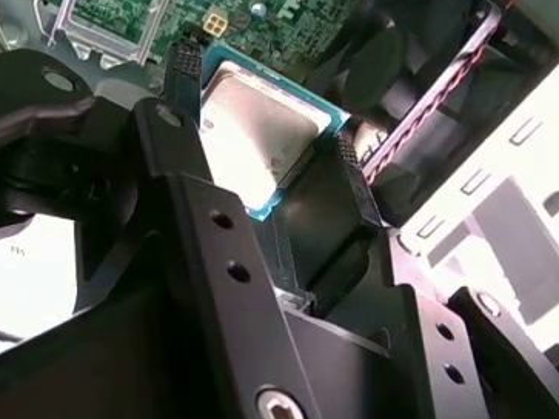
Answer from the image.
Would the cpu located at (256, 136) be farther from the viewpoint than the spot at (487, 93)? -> No.
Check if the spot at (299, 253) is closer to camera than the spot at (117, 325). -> No.
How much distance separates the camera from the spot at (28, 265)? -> 23.4 cm.
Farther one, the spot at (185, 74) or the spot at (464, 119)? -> The spot at (464, 119).
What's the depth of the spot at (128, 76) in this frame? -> 32.1 cm.
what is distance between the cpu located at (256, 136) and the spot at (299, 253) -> 3.2 cm.
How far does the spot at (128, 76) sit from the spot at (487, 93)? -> 18.8 cm.
